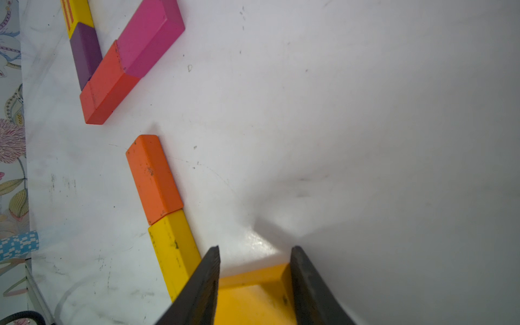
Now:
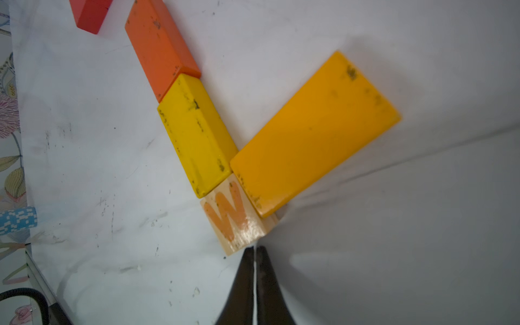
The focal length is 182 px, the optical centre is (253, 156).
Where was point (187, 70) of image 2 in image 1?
[171, 211]
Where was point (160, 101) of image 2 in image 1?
[150, 225]
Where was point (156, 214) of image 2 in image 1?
[145, 291]
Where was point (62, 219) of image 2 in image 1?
[63, 256]
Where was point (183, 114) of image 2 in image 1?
[167, 246]
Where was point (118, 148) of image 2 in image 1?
[116, 223]
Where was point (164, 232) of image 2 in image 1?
[151, 307]
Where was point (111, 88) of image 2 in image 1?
[112, 174]
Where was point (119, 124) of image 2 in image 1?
[118, 206]
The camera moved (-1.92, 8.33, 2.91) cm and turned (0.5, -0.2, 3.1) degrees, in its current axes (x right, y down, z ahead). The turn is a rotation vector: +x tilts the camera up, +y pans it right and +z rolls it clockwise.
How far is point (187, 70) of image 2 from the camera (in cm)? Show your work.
Match in image 1: (171, 211)
Lens distortion: small, but non-square pixels can throw off triangulation
Estimated depth ~ 9.8 cm
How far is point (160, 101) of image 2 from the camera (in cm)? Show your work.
Match in image 1: (150, 225)
Lens distortion: small
With the camera's turn undone = (150, 225) rotated by (-0.5, 0.2, -3.1) degrees = (154, 232)
Disparity in y = 232 - 101 = 131 px
Pixels from centre = 232 - 156 = 76 px
Depth = (focal length * move down - pixels from centre * move ahead) / disparity = (182 * 8.33 - 76 * 2.91) / 131 = (1516.06 - 221.16) / 131 = 1294.9 / 131 = 9.9 cm
